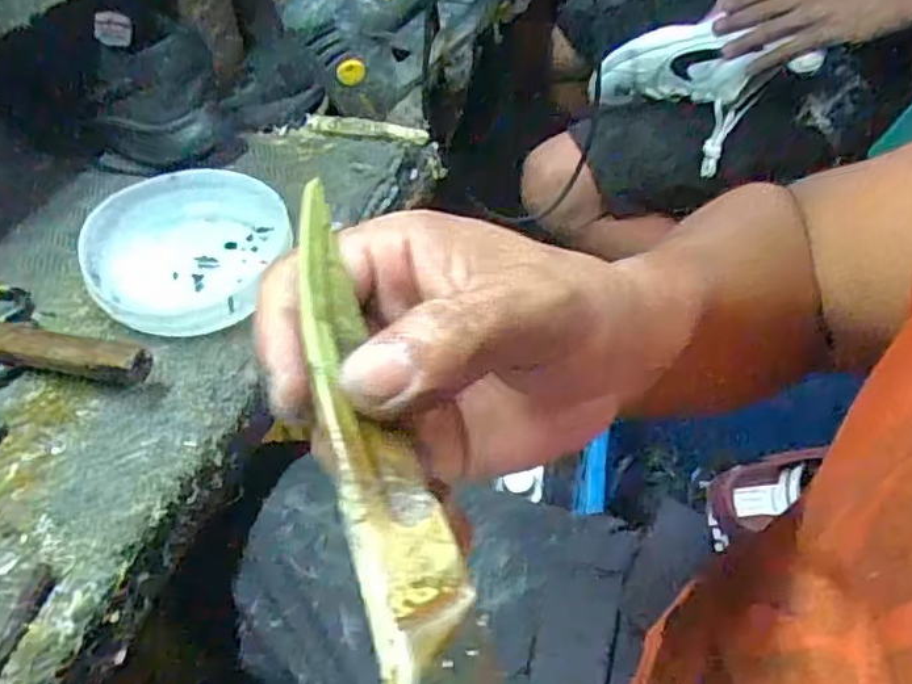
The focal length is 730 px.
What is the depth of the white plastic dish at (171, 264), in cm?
54.8
